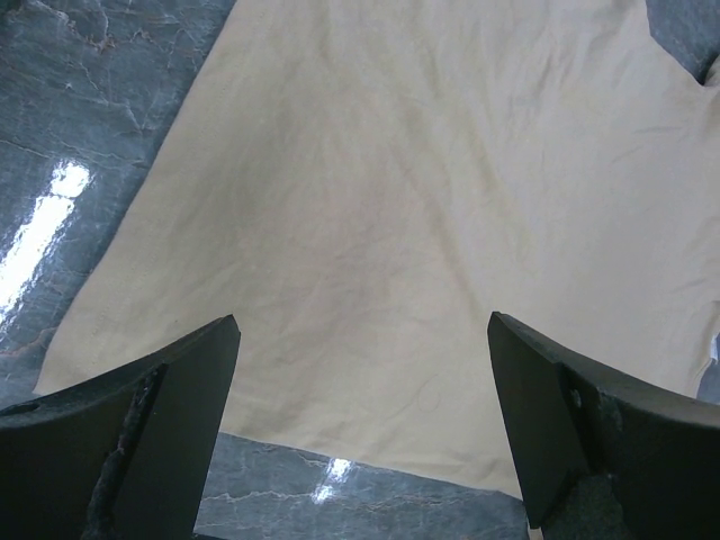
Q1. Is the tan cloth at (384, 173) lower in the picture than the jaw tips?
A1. no

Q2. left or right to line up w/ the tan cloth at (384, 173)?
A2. right

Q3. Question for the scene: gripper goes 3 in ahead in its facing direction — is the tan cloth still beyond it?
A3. yes

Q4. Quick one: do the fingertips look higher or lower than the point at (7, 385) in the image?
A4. higher

